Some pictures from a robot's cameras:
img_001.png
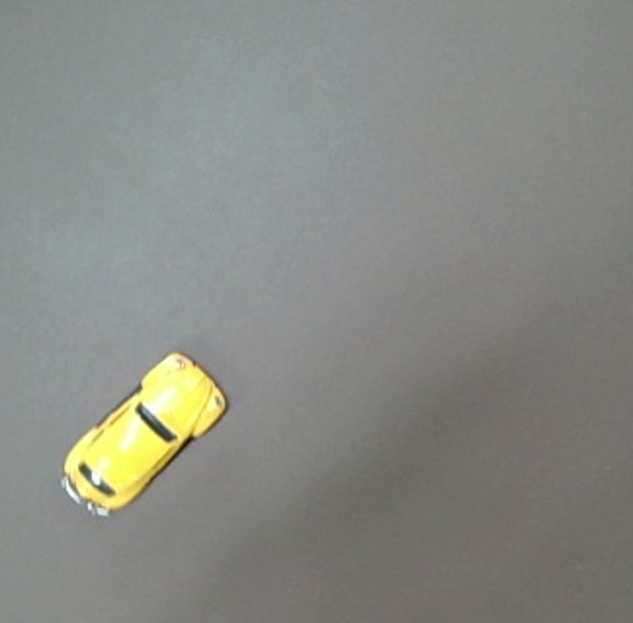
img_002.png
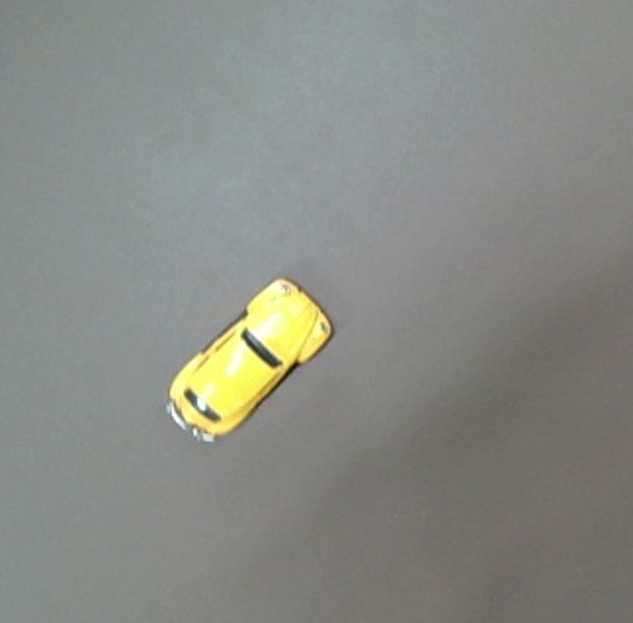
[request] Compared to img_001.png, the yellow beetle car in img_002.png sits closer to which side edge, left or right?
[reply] right
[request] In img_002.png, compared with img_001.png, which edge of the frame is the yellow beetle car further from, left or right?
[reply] left
